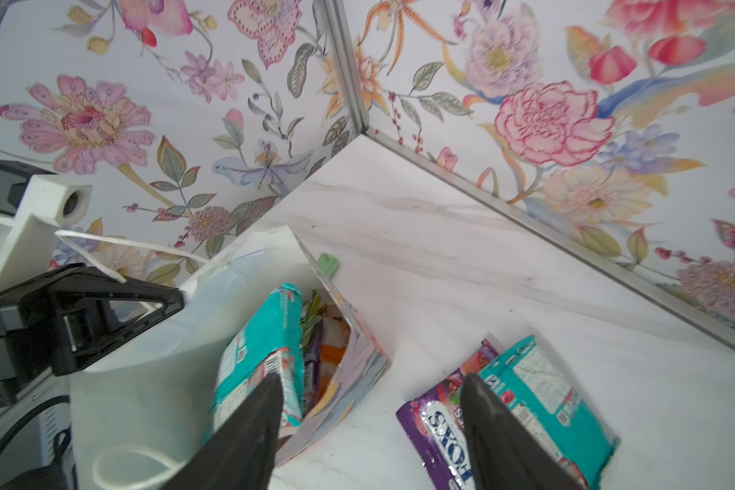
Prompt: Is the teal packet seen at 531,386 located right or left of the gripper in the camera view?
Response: Right

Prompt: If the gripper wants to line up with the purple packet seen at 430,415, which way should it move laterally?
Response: Right

